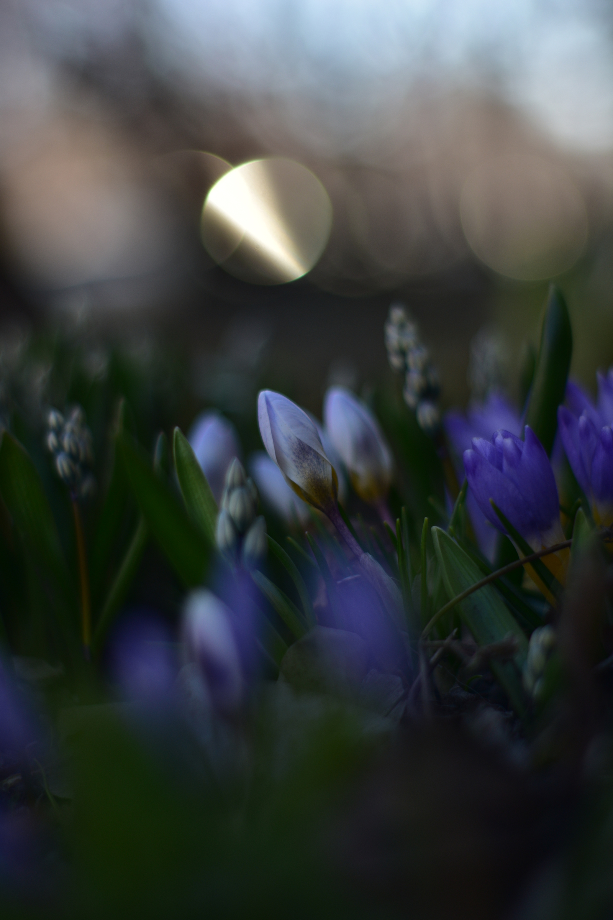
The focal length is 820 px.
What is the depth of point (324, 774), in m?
0.150
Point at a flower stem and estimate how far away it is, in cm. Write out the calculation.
Pixel: (84, 582)
Endpoints: (74, 499), (89, 659)
Apparent span = sqrt((89 - 74)^2 + (659 - 499)^2) = 161 px
True span: about 5.6 cm
Depth = focal length * true span / apparent span = 820 * 5.6 / 161 = 28.5 cm
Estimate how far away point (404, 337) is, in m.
0.314
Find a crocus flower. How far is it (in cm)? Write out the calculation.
Pixel: (314, 478)
Endpoints: (261, 392), (401, 622)
Apparent span = sqrt((401 - 261)^2 + (622 - 392)^2) = 269 px
True span: about 7.8 cm
Depth = focal length * true span / apparent span = 820 * 7.8 / 269 = 23.8 cm
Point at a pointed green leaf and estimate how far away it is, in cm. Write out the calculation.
Pixel: (482, 612)
Endpoints: (436, 527), (523, 709)
Apparent span = sqrt((523 - 436)^2 + (709 - 527)^2) = 202 px
True span: about 5.3 cm
Depth = focal length * true span / apparent span = 820 * 5.3 / 202 = 21.5 cm
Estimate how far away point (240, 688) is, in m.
0.173
